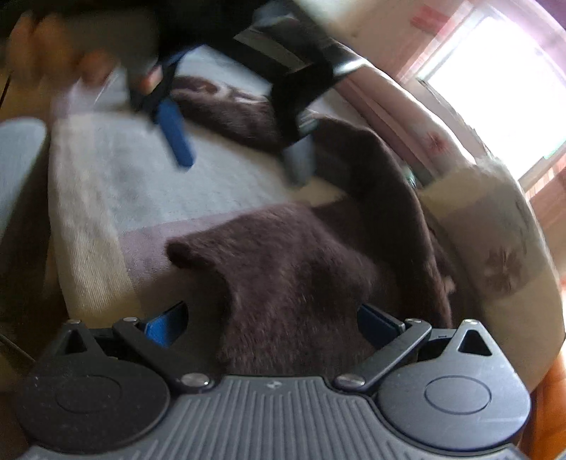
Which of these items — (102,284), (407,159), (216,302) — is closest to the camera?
(102,284)

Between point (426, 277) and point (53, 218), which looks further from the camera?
point (426, 277)

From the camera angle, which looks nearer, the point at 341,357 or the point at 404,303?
the point at 341,357

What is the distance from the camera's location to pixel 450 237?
1.791ft

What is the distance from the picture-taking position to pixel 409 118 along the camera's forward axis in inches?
28.65

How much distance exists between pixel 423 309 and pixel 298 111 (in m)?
0.26

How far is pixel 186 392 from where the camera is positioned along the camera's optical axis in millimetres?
55

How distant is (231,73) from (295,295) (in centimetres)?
44.0

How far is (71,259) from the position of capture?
144mm

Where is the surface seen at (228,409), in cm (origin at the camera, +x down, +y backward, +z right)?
(3.5, -4.8, -0.9)

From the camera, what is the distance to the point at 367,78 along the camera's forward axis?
800 mm

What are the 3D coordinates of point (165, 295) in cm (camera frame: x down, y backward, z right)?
(3.5, -16.8, -7.1)

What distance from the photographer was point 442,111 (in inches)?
71.32

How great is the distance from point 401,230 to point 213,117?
285 mm

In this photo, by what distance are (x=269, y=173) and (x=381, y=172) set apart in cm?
18.9

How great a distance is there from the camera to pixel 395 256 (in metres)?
0.31

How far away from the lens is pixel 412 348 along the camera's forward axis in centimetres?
7.1

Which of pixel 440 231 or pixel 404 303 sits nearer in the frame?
pixel 404 303

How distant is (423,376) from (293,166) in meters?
0.11

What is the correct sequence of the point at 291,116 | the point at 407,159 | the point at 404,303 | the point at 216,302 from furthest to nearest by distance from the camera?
the point at 407,159 → the point at 404,303 → the point at 216,302 → the point at 291,116

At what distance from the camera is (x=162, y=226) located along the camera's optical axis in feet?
0.63

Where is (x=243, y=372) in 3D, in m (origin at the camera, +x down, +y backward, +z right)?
(0.082, -0.156, -0.017)
